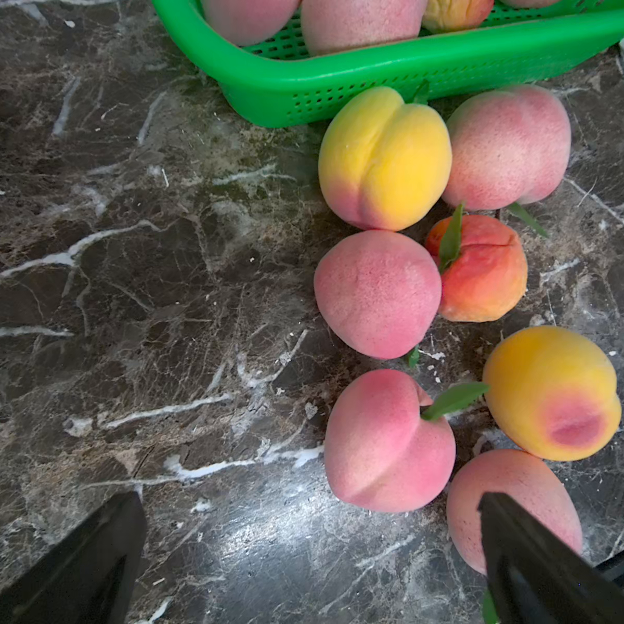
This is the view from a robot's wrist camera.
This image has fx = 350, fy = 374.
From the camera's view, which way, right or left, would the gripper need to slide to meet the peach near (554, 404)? right
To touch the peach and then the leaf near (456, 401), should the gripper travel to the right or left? left
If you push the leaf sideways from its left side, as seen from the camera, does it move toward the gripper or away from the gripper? away from the gripper
